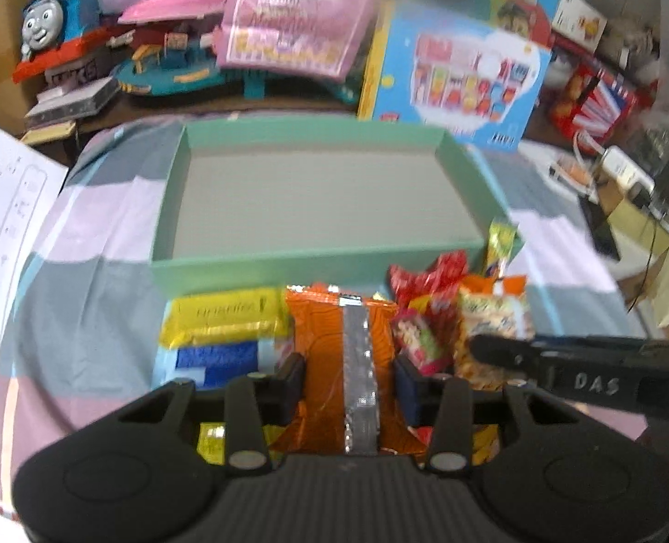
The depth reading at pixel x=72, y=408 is 219 mm.
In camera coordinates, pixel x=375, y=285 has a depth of 342 mm.
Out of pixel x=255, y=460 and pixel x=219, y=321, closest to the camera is pixel x=255, y=460.
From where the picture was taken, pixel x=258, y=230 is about 365 mm away.
